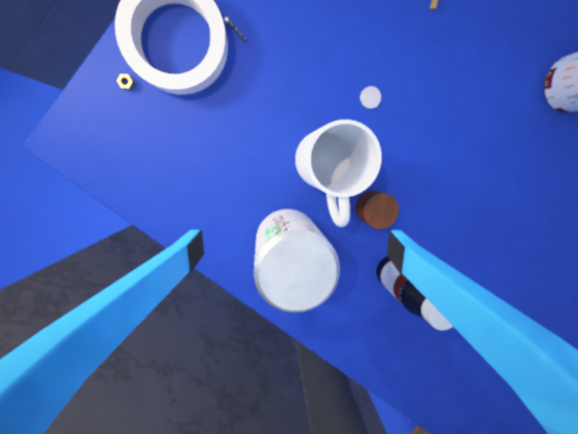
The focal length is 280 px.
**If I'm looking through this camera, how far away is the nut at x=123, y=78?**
0.290 metres

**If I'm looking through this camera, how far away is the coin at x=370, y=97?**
0.318 metres

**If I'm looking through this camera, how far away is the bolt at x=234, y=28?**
0.289 metres

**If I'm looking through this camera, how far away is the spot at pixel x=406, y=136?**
0.333 metres

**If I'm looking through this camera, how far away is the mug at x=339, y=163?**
0.328 metres

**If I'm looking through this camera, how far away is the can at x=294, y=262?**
0.235 metres

